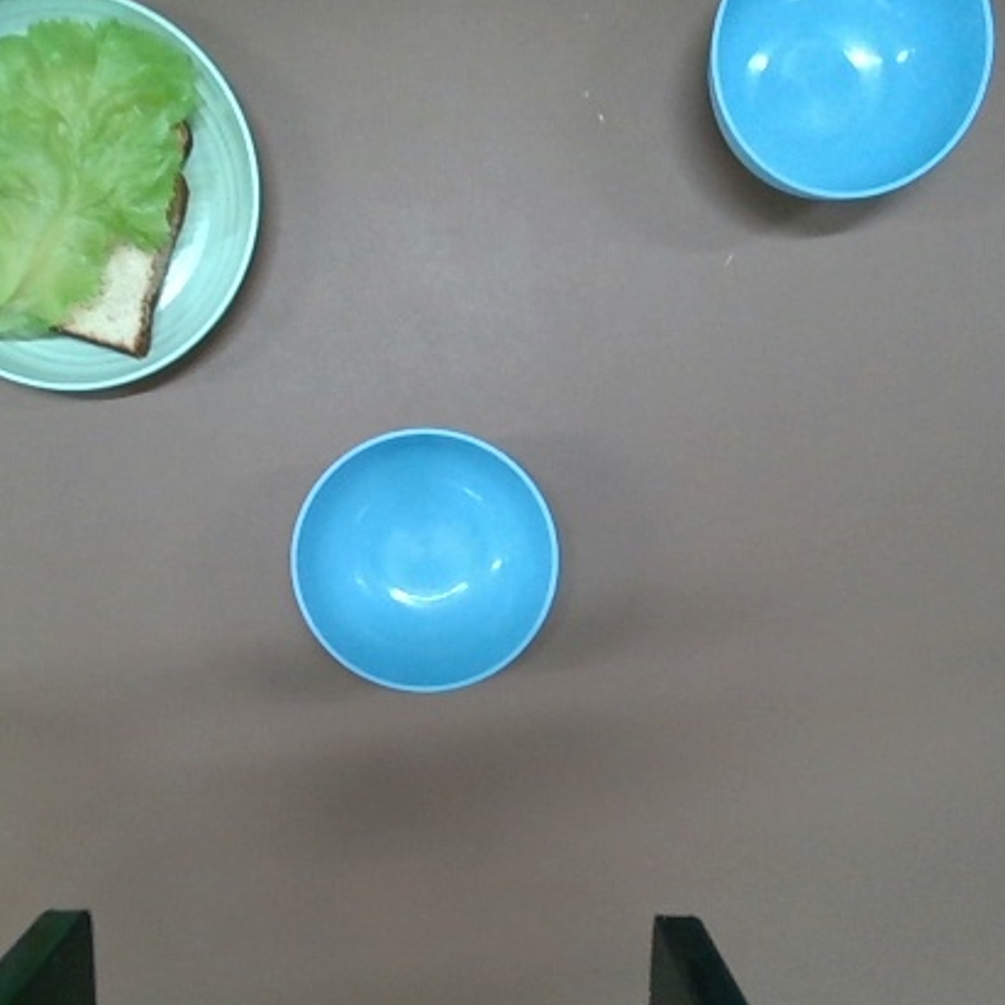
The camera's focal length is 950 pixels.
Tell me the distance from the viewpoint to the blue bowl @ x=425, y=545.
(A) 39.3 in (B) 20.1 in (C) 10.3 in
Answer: (B) 20.1 in
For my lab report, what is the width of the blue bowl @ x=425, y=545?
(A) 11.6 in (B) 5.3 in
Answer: (B) 5.3 in
